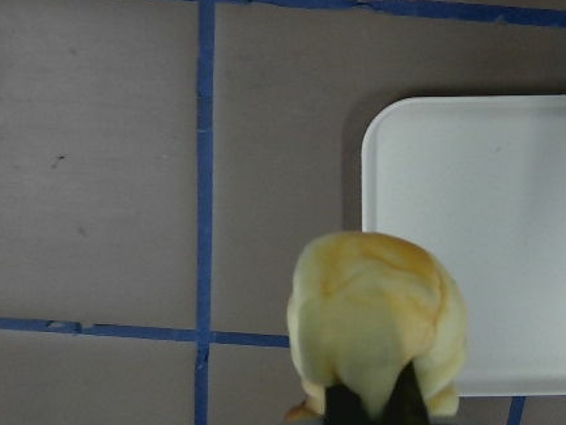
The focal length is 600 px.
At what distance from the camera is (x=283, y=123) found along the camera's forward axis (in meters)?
0.38

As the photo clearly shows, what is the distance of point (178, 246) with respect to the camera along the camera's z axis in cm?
42.3

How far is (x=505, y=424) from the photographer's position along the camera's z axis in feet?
1.52

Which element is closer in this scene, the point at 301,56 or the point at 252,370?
the point at 301,56

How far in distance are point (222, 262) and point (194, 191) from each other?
0.06 metres

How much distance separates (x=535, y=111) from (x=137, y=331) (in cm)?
31.3

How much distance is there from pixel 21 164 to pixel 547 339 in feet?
1.25

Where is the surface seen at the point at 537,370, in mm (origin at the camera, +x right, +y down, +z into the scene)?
(187, 116, 441)

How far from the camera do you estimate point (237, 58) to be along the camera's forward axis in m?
0.37

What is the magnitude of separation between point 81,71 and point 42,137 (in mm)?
53

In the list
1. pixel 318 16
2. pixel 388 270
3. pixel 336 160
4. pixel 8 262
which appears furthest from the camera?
pixel 8 262

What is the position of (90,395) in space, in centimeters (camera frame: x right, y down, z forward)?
(-14.4, 13.7, 47.7)

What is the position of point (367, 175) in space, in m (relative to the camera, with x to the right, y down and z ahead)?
(0.055, -0.024, 0.391)

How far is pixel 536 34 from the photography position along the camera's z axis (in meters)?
0.35

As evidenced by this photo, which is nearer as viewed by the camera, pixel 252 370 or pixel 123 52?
pixel 123 52

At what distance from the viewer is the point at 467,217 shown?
39.8 centimetres

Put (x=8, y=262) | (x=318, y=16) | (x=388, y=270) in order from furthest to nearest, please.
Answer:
1. (x=8, y=262)
2. (x=318, y=16)
3. (x=388, y=270)

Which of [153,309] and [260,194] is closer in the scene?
[260,194]

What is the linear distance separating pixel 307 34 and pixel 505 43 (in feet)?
0.40

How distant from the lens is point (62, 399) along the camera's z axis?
0.48 m

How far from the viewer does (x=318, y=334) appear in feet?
0.49

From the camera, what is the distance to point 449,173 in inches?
15.24

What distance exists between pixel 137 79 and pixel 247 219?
0.376ft
